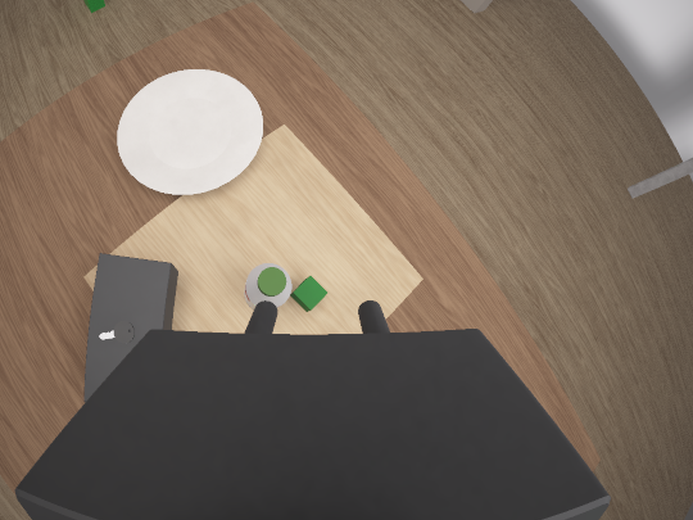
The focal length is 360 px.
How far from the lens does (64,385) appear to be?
0.370m

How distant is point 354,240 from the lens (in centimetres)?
53.8

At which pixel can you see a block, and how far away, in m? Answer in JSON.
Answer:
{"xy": [308, 294], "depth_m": 0.467}

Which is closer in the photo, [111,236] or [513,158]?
[111,236]

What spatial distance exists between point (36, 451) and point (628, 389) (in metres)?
2.740

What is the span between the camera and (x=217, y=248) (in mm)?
475

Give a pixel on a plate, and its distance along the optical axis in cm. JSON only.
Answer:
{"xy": [190, 131], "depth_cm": 49.0}

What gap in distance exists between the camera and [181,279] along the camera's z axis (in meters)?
0.451

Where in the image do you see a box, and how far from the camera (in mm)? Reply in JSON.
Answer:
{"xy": [128, 302], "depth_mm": 369}

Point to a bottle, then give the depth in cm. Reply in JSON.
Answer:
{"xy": [267, 285], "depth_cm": 37.0}

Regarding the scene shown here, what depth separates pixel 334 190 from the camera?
1.787 ft

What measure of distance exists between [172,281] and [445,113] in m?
1.640

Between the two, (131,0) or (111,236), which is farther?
(131,0)

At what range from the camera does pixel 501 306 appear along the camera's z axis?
0.601 metres

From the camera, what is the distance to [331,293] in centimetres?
51.1

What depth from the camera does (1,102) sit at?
100.9 cm

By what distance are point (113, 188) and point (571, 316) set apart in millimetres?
2020

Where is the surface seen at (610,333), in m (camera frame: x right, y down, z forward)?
(1.599, 0.449, 1.776)

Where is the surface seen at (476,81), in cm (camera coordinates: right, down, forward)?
(75.9, -100.9, 182.1)

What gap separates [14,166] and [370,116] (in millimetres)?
1395
